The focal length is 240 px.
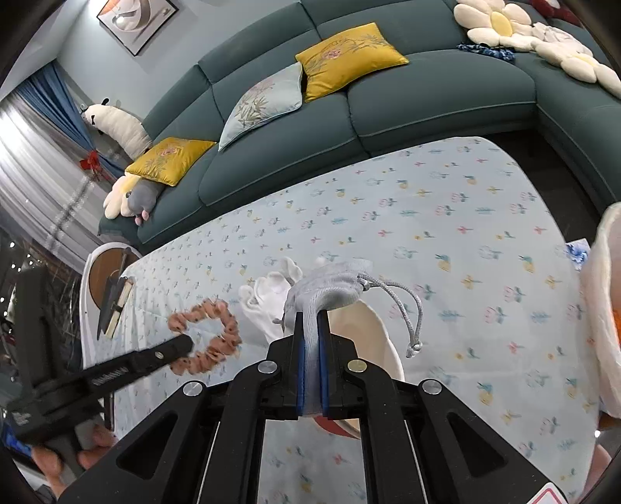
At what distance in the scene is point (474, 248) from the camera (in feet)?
0.702

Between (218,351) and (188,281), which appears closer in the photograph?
(218,351)

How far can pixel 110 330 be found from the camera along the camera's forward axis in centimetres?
57.2

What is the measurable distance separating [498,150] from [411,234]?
214 mm

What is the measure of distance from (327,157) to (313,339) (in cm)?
75.6

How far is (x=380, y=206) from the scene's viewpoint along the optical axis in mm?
308

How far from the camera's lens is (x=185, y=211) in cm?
102.0

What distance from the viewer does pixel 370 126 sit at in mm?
641

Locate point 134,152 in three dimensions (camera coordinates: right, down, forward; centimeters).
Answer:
(-146.0, -89.1, 142.9)

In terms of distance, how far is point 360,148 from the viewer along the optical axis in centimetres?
72.3

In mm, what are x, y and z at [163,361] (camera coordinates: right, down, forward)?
(-115, 78, 149)

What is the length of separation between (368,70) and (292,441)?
1019mm

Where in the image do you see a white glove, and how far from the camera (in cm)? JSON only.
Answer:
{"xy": [268, 299], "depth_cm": 28.3}

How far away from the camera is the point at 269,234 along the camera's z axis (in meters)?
0.395

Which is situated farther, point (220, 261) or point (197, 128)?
point (197, 128)

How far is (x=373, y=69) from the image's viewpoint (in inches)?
25.49

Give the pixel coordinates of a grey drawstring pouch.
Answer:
(330, 285)

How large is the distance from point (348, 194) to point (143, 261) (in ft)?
2.407

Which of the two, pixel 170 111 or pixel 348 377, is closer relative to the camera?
pixel 348 377
